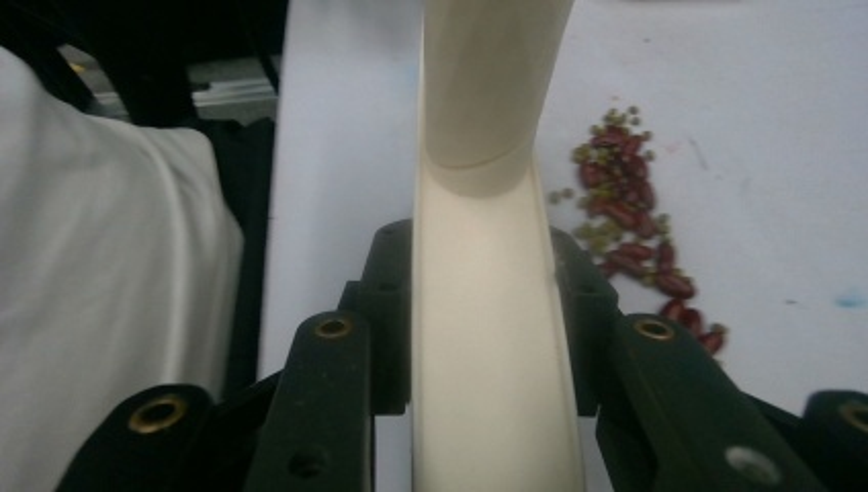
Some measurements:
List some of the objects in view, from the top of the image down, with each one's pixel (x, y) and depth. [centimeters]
- red kidney bean: [606, 138], 22.3 cm
- red kidney bean: [631, 146], 22.0 cm
- red kidney bean: [635, 167], 21.2 cm
- red kidney bean: [590, 175], 21.0 cm
- red kidney bean: [621, 187], 20.5 cm
- red kidney bean: [643, 189], 20.4 cm
- red kidney bean: [596, 206], 19.9 cm
- red kidney bean: [621, 216], 19.5 cm
- red kidney bean: [645, 226], 19.2 cm
- red kidney bean: [633, 251], 18.4 cm
- red kidney bean: [666, 253], 18.4 cm
- red kidney bean: [621, 261], 18.1 cm
- red kidney bean: [680, 288], 17.5 cm
- red kidney bean: [672, 310], 16.9 cm
- red kidney bean: [690, 318], 16.7 cm
- red kidney bean: [711, 341], 16.3 cm

